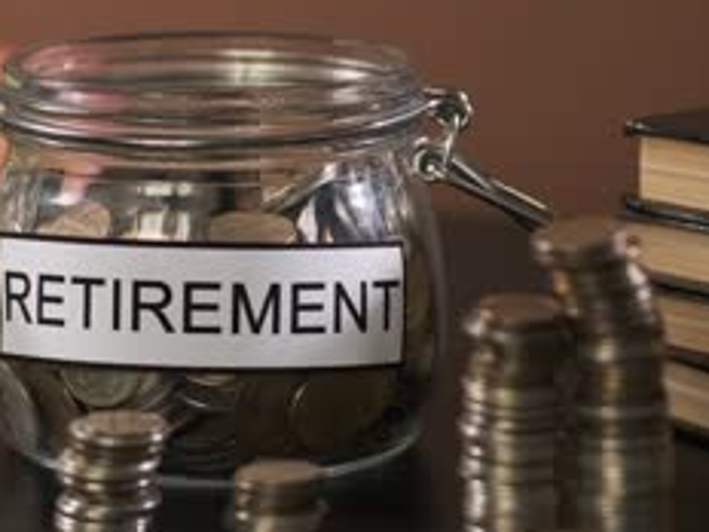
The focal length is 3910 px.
(1) distance camera the silver coin at pixel <340, 408>
Answer in mm.
Solution: 826 mm.
(2) how far the retirement label at pixel <200, 304> from the silver coin at pixel <340, 408>
Answer in mm.
Solution: 39 mm.
(3) I need the length of the silver coin at pixel <340, 408>. Answer in mm.
Solution: 23 mm.
